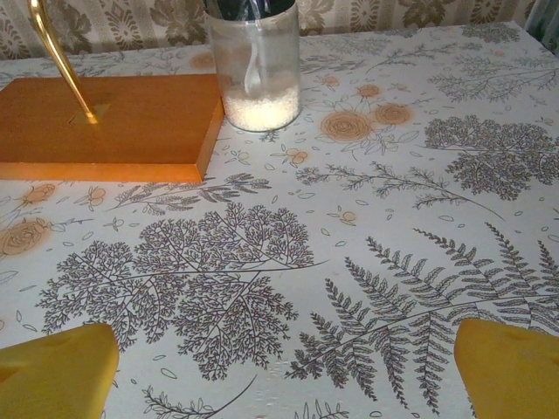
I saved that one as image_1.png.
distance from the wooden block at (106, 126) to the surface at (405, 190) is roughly 23.1 cm
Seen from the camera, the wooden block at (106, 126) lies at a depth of 26.8 cm.
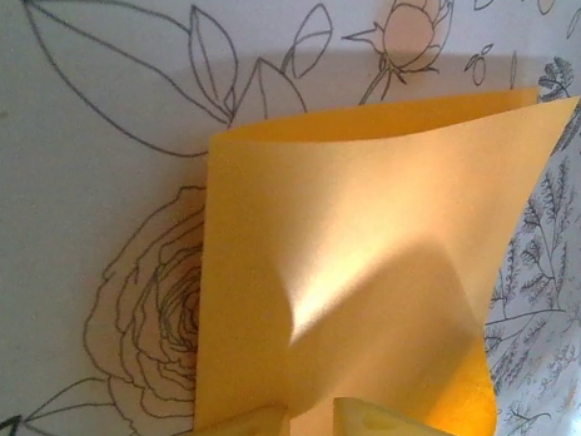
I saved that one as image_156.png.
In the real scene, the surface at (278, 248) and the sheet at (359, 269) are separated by 2.1 cm, point to point.
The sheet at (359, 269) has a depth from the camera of 8.9 cm.
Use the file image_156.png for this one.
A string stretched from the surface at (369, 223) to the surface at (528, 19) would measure 6.1 cm.
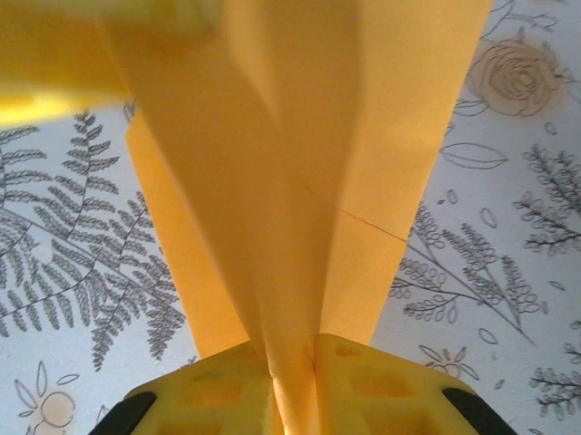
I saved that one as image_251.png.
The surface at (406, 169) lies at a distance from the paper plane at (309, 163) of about 3.2 cm.
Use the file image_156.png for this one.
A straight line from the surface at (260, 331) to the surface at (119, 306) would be 2.4 cm long.
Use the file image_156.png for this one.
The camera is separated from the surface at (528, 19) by 10.6 cm.
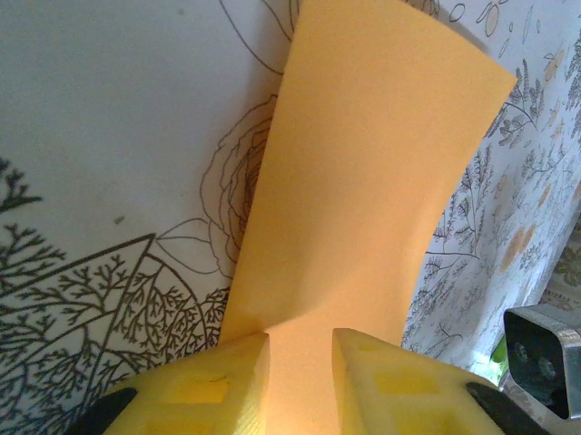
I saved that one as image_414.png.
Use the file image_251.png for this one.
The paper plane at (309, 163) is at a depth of 11.4 cm.
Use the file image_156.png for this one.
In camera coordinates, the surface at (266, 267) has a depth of 7.4 cm.
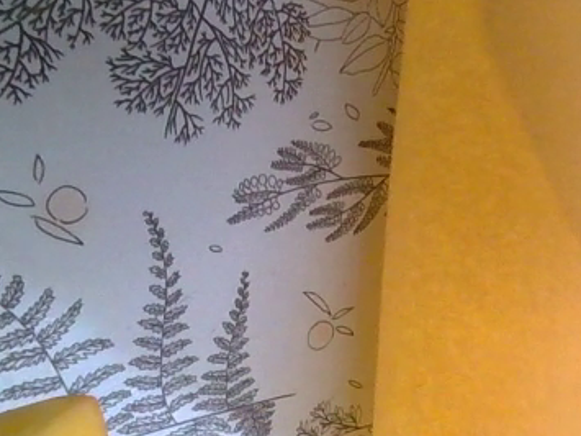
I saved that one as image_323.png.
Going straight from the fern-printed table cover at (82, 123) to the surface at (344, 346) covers 9.0 cm.
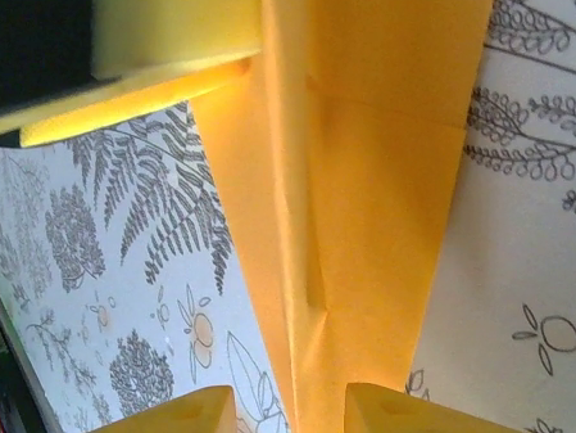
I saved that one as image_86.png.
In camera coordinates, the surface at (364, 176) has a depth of 10.1 cm.
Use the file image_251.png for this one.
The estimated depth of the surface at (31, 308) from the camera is 11.3 cm.
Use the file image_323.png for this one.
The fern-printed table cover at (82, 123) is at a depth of 12.4 cm.
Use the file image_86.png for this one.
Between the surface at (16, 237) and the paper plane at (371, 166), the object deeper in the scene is the surface at (16, 237).
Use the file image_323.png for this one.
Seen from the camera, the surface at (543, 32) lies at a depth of 11.3 cm.
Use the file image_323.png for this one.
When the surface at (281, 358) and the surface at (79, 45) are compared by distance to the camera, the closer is the surface at (79, 45).
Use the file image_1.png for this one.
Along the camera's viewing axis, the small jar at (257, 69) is 24.2 cm out.
